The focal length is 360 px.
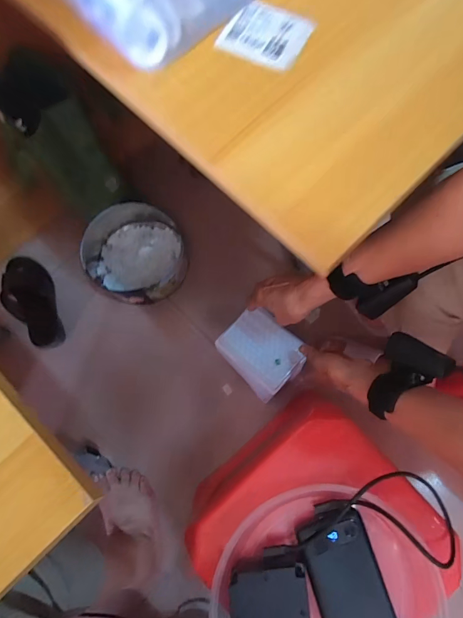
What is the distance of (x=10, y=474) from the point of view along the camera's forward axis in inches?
8.07

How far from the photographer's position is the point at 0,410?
216mm

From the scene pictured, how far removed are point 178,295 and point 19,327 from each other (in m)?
0.342

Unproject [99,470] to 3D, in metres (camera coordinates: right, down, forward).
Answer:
(-0.237, 0.304, 0.668)

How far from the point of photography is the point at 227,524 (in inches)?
14.95

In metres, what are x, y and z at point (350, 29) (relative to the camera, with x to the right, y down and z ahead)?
(0.089, -0.199, 0.273)

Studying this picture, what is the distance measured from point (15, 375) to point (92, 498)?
25.89 inches

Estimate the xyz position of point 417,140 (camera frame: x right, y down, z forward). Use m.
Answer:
(0.127, -0.111, 0.239)

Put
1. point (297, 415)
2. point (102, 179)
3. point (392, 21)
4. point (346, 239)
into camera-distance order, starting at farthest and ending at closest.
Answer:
point (102, 179)
point (297, 415)
point (392, 21)
point (346, 239)

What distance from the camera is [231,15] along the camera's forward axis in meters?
0.285

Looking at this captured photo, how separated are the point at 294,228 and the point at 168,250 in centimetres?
58.2

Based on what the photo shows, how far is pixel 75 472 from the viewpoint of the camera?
0.203 meters

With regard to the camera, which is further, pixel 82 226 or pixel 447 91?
pixel 82 226

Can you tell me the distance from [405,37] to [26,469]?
0.379 metres

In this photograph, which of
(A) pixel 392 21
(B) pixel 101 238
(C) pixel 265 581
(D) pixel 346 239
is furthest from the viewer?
(B) pixel 101 238

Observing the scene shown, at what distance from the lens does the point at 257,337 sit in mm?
573

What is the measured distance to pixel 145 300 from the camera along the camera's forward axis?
751 mm

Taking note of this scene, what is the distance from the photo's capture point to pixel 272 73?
26.7cm

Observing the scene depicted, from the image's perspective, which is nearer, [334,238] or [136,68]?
[334,238]

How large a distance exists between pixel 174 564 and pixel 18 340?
21.88 inches

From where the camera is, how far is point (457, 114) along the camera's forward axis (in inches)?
9.52

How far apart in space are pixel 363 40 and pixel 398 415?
32.4cm

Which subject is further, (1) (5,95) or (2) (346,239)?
(1) (5,95)
